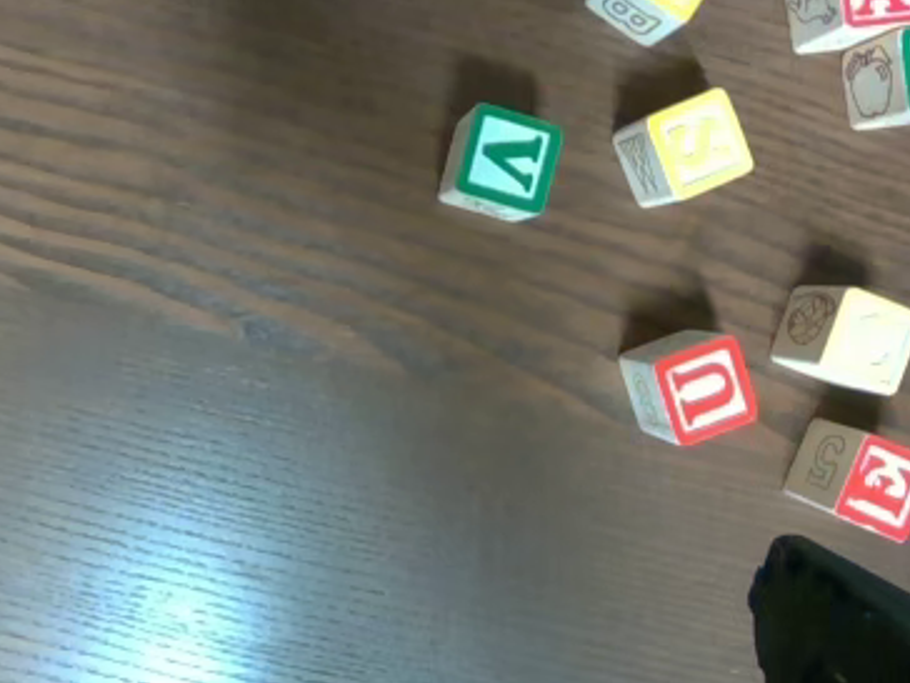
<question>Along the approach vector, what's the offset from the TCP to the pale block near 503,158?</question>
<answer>approx. 18.5cm</answer>
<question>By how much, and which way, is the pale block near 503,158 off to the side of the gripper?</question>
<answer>right 4.8cm</answer>
